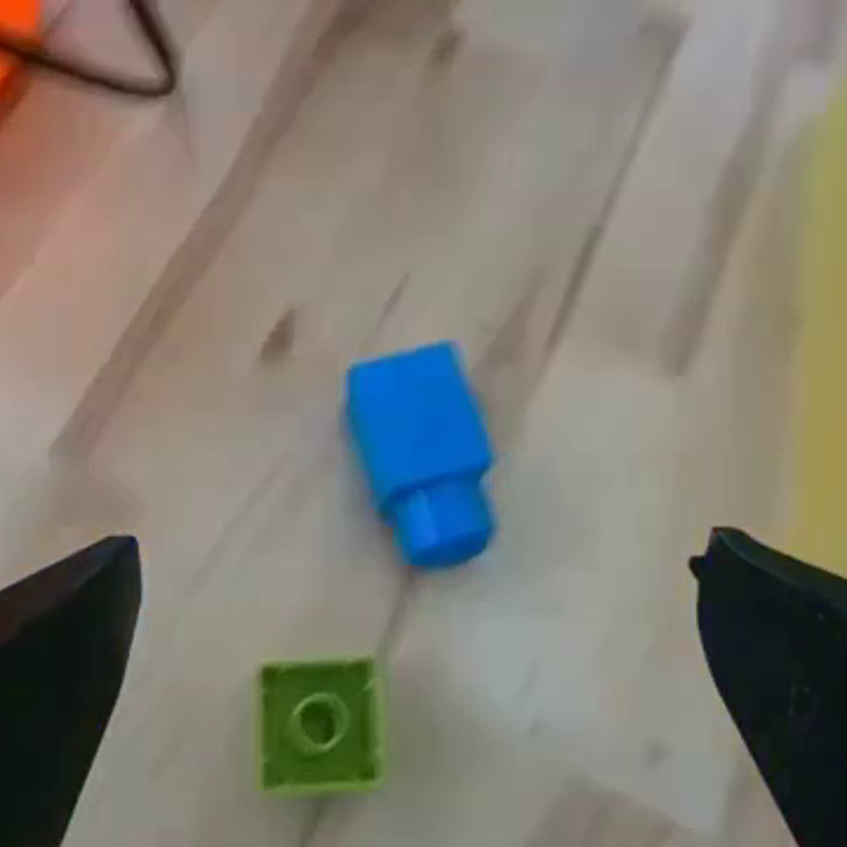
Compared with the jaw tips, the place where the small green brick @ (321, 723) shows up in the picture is lower.
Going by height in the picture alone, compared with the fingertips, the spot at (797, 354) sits higher.
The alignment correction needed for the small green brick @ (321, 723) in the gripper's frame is 1.6 centimetres to the left and 8.1 centimetres down.
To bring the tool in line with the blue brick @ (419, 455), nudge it right.
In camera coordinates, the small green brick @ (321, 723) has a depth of 19.4 centimetres.
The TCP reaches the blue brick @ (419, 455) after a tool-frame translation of 1.0 centimetres to the right, 2.2 centimetres down and 9.6 centimetres forward.
